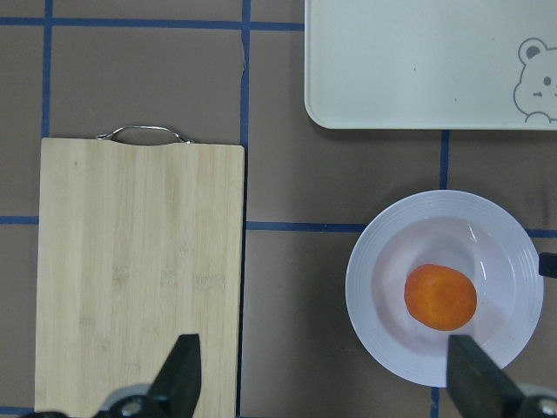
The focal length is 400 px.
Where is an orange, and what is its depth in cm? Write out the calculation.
Position in the image: (439, 295)
Opposite edges: (434, 329), (446, 266)
Apparent size = √((446 − 434)² + (329 − 266)²) = 64 px
Physical size ≈ 6.7 cm
Depth = focal length × physical size ÷ apparent size = 400 × 6.7 ÷ 64 = 41.9 cm
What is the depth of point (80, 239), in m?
0.48
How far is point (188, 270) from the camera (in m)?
0.48
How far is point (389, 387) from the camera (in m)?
0.49
